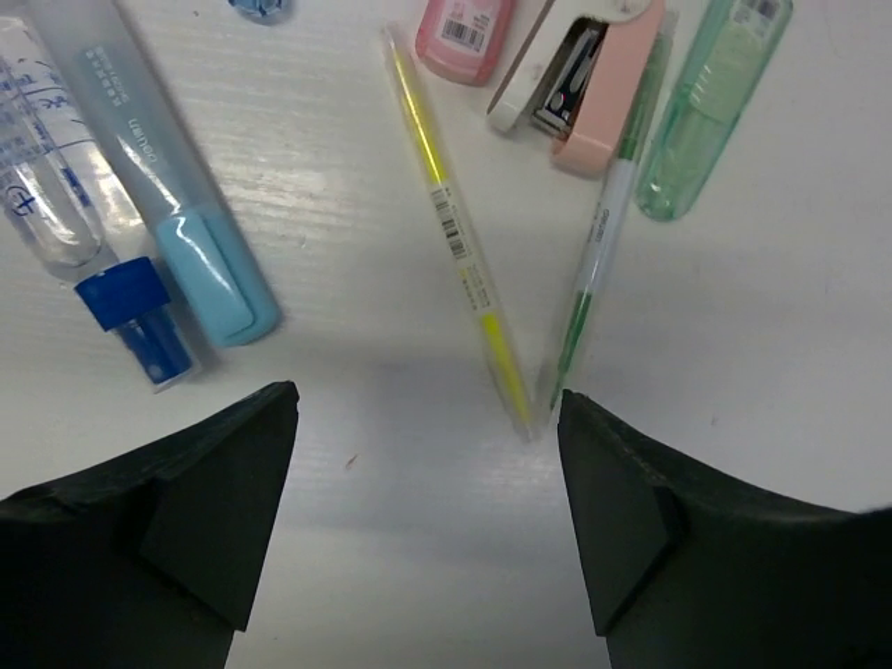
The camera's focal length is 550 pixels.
Is the gap between the fingertips and the thin yellow pen at (475, 278) smaller than 2 inches? (Y/N)
=> N.
please estimate depth for the green pen at (623, 167)
=> Close to 7.6 inches.
Relative to the gripper, how far over to the left or right is the green pen at (623, 167)?
=> I'd say 2.7 inches to the right.
